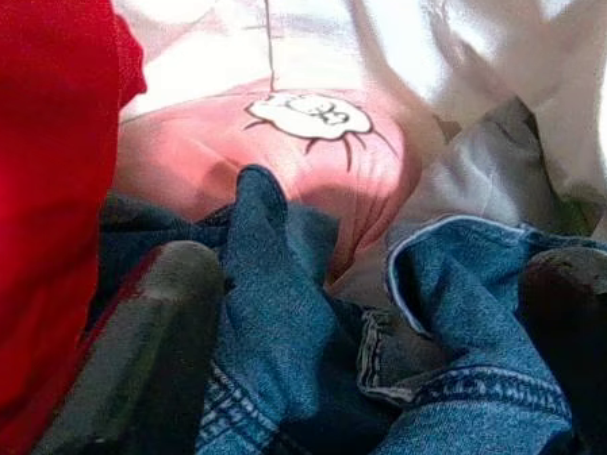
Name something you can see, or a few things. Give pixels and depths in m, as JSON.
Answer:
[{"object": "pink garment", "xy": [268, 146], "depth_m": 0.314}]

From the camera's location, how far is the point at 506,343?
0.161 meters

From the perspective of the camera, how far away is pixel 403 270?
185 mm

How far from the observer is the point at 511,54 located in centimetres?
26.3

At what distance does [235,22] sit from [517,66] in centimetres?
16.5

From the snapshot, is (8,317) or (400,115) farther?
(400,115)

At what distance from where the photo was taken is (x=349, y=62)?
0.351 metres

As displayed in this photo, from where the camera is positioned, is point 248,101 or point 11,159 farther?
point 248,101

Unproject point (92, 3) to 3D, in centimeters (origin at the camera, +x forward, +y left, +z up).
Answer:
(18.4, 7.0, 7.4)

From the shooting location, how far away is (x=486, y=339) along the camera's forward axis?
162 mm

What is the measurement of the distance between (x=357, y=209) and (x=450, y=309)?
0.523ft

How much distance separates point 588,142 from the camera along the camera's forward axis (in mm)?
221

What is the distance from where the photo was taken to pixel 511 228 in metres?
0.201

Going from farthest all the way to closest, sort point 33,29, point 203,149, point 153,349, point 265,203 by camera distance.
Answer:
point 203,149 > point 265,203 > point 33,29 > point 153,349

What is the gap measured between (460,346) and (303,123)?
8.01 inches

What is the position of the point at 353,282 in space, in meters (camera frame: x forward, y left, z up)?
(0.295, -0.027, -0.030)

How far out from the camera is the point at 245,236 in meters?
0.205

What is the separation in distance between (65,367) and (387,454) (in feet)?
0.319
